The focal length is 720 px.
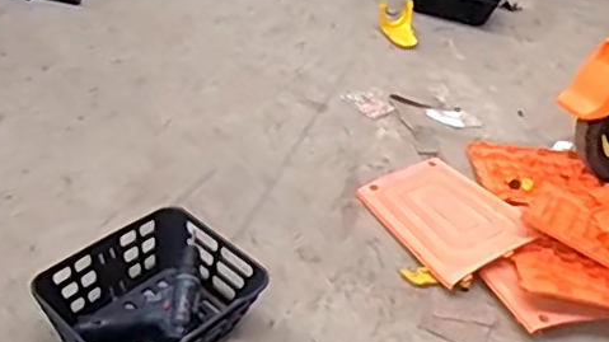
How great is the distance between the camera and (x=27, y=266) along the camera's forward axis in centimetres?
132.9

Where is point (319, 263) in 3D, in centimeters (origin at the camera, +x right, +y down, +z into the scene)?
(2.9, 18.1, 141.3)

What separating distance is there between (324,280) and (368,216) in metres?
0.224

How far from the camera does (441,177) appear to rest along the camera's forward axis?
1.651m

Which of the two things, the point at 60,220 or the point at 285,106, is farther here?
the point at 285,106

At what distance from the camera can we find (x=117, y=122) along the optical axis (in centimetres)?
172.2

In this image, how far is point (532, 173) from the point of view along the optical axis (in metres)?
1.754

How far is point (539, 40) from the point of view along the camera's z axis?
2.483 m

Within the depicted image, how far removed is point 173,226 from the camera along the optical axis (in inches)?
52.57

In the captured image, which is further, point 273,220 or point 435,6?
point 435,6

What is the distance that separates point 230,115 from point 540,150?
798mm

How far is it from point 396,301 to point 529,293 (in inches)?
9.67

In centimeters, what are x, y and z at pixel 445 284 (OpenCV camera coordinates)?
(27.2, 21.9, 141.6)

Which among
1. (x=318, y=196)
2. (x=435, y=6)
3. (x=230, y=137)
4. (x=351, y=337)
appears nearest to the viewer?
(x=351, y=337)

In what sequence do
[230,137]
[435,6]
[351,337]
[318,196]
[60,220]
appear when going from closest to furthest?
[351,337]
[60,220]
[318,196]
[230,137]
[435,6]

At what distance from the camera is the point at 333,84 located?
6.597 ft

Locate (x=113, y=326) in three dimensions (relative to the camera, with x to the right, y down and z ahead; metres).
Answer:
(-0.314, 0.255, 1.168)

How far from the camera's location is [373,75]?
6.928 feet

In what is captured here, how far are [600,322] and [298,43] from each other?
1192 mm

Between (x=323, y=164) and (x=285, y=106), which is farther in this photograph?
(x=285, y=106)

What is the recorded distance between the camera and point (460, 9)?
7.993 ft

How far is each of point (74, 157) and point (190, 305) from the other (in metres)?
0.551

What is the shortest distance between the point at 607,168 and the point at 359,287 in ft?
2.446
